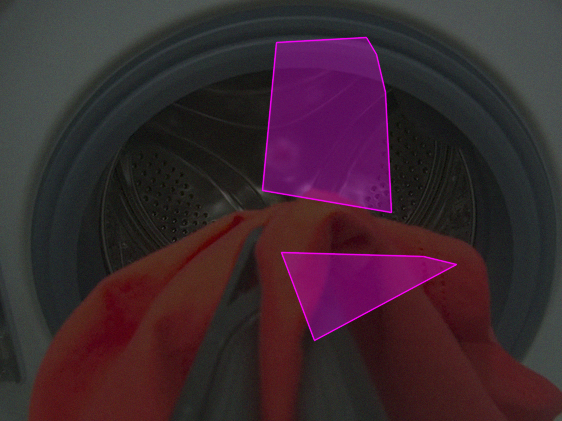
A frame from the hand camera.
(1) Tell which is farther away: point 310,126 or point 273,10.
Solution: point 310,126
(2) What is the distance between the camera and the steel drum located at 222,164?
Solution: 0.641 meters
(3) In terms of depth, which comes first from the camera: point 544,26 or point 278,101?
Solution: point 544,26
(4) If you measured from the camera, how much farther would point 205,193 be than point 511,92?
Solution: 0.439 meters
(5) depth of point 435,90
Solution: 0.228 meters
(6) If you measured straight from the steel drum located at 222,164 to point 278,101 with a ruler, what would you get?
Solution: 0.126 meters
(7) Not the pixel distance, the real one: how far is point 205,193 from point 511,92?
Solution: 0.507 meters
